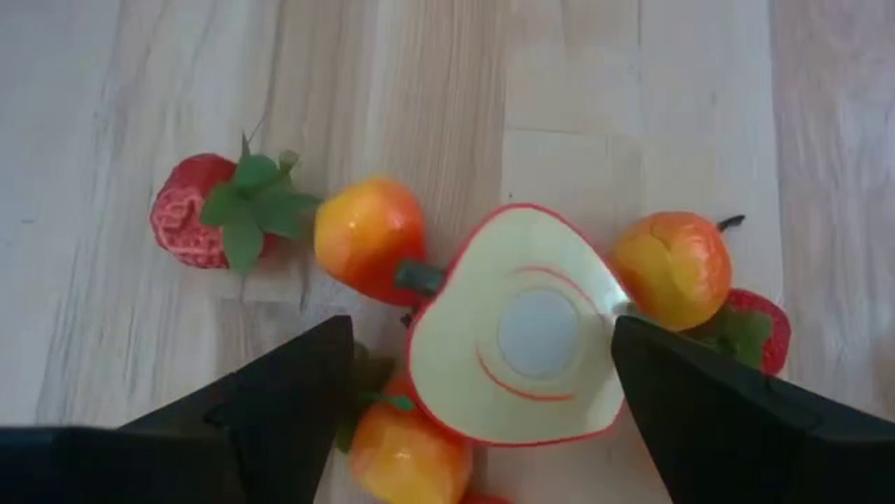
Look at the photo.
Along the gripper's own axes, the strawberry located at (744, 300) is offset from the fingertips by 3 inches to the right, 0 inches up and 1 inch forward.
